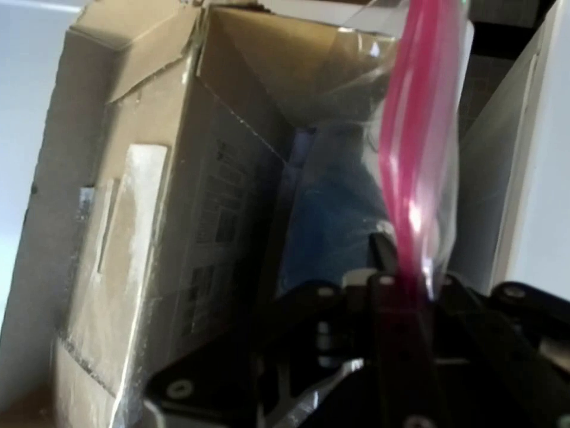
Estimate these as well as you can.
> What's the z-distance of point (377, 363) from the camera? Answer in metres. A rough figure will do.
~0.09 m
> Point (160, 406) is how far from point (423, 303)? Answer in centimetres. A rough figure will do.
~7 cm
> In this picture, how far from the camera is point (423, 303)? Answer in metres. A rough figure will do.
~0.12 m
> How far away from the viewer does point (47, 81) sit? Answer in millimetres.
~487 mm
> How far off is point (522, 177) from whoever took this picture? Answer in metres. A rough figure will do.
~0.36 m
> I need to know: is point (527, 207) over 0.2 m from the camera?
yep
